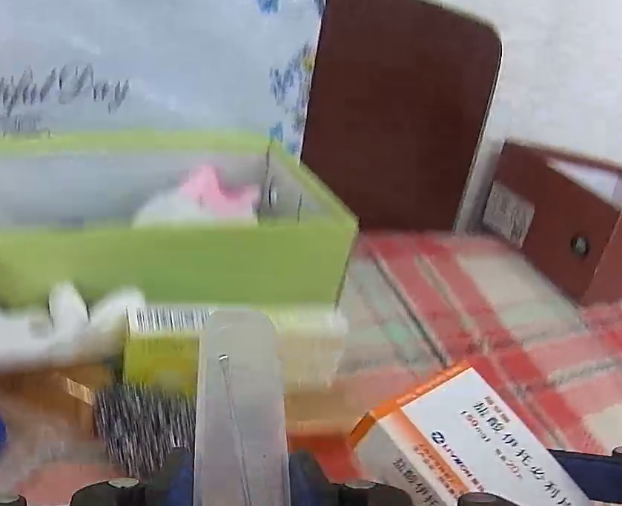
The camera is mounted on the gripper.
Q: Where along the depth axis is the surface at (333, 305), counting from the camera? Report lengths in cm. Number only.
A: 37.2
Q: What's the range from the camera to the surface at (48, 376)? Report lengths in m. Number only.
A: 0.253
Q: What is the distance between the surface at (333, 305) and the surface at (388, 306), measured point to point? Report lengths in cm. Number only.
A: 8.0
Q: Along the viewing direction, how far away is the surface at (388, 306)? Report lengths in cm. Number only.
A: 43.7
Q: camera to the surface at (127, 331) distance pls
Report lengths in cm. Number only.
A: 25.2
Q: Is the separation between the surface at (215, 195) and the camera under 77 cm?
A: yes
